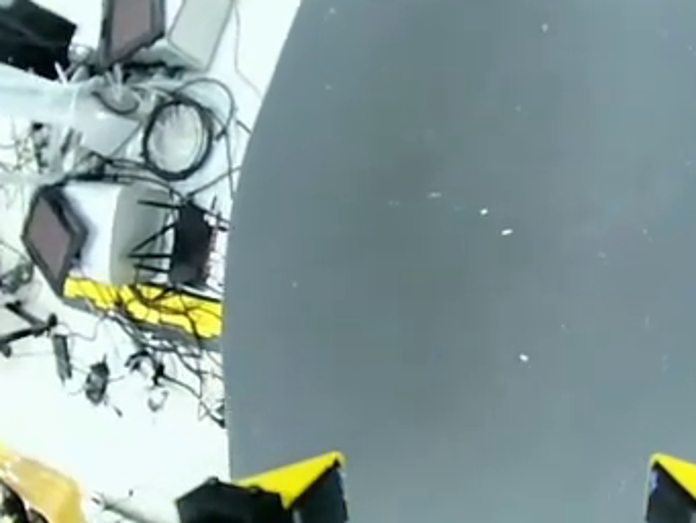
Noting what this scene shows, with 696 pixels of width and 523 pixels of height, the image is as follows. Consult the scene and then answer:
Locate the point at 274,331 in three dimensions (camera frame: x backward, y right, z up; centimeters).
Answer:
(-34.1, -6.1, -5.4)

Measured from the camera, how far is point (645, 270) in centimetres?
27.2

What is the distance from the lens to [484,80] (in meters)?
0.29

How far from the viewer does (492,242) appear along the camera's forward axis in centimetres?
29.9

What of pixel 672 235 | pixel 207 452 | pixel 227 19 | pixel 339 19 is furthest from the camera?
pixel 207 452

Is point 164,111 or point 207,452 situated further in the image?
point 207,452

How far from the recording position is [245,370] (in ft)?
1.15

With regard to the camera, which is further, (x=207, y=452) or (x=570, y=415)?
(x=207, y=452)

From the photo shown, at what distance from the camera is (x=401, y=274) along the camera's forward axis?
0.32 m

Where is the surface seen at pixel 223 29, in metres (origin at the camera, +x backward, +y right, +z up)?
(-1.013, -0.385, 0.612)

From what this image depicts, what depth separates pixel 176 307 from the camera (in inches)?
46.44

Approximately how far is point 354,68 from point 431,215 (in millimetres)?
134

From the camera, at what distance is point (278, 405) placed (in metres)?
0.34

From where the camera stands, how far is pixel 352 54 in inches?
12.47

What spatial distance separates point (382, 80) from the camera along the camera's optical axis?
12.29 inches

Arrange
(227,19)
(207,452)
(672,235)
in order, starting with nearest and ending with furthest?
(672,235), (227,19), (207,452)

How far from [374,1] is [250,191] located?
0.18 meters

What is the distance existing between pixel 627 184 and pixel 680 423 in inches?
8.60

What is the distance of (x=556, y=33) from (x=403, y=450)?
0.36 metres

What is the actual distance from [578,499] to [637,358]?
141 millimetres

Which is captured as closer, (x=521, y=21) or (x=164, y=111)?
(x=521, y=21)

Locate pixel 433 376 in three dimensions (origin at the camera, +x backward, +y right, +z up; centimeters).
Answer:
(-31.4, 6.3, -8.8)

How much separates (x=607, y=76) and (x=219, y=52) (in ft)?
3.36
